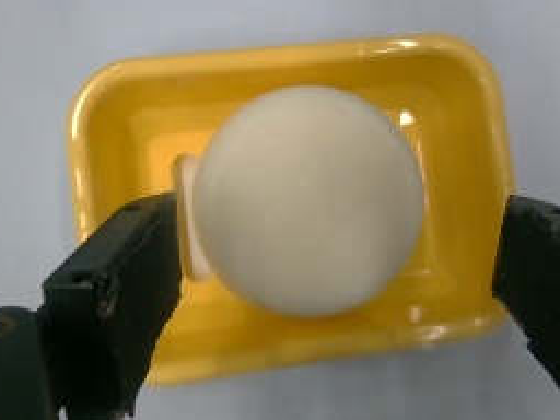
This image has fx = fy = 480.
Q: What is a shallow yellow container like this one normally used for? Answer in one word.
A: Holding
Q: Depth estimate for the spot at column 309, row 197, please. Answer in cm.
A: 12.5 cm
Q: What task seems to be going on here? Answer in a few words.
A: Picking up or placing a round object
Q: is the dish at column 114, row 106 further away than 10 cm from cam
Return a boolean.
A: true
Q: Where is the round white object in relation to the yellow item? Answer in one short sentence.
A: The round white object is in the yellow tray.
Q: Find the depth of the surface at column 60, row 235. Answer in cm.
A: 16.7 cm
